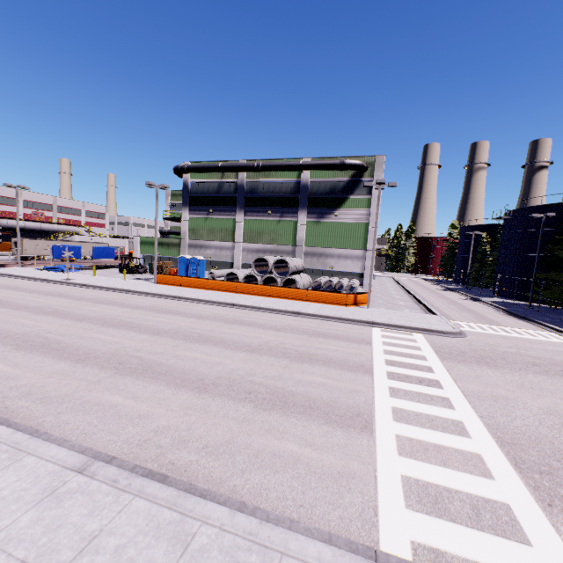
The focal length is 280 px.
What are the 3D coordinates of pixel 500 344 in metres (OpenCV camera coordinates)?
(12.47, 3.57, 15.99)

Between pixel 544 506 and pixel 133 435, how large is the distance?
330 inches

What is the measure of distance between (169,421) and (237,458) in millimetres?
2168

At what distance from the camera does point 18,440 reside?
5.61 metres

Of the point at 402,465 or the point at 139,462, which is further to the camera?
the point at 402,465

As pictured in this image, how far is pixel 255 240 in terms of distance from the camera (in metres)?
34.9

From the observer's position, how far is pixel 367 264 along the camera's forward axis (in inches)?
1222

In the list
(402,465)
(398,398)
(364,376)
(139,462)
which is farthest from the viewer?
(364,376)

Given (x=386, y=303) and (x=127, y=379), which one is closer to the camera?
(x=127, y=379)

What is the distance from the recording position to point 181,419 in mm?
7121

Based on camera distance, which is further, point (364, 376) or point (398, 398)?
point (364, 376)

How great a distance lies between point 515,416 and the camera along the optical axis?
834cm

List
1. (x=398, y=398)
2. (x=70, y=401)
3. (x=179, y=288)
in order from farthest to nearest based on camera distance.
(x=179, y=288)
(x=398, y=398)
(x=70, y=401)

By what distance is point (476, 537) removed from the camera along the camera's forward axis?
455 centimetres

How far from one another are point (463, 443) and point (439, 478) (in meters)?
1.68

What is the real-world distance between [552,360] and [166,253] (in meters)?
39.4

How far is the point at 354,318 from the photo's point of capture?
18969 millimetres

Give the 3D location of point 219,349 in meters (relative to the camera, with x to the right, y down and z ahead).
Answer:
(-2.68, 2.95, 12.16)

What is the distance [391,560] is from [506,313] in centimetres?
2995

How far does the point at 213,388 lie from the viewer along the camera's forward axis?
28.8 ft

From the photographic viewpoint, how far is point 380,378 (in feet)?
33.9

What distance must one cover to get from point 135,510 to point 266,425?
3343mm

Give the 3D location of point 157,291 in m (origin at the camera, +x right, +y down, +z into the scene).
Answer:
(-10.65, 0.87, 24.27)
